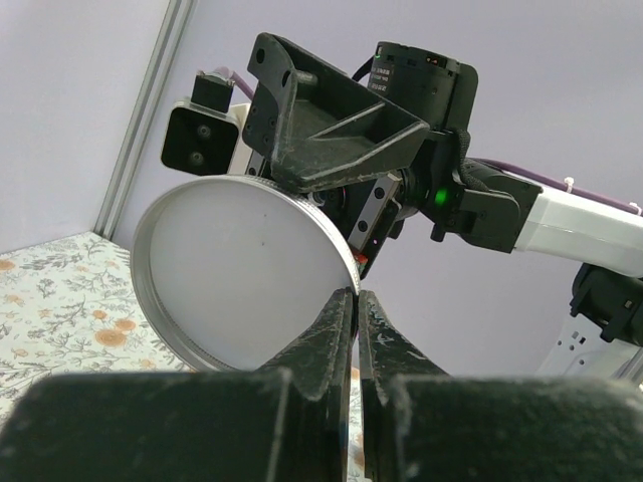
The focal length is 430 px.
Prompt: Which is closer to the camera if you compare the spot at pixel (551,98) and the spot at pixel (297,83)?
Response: the spot at pixel (297,83)

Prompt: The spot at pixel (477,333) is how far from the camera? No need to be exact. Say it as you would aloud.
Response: eight hundred twelve millimetres

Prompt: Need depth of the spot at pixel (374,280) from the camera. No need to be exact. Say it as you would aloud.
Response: eight hundred thirty-two millimetres

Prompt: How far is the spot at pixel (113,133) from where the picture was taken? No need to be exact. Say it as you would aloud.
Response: eight hundred ten millimetres

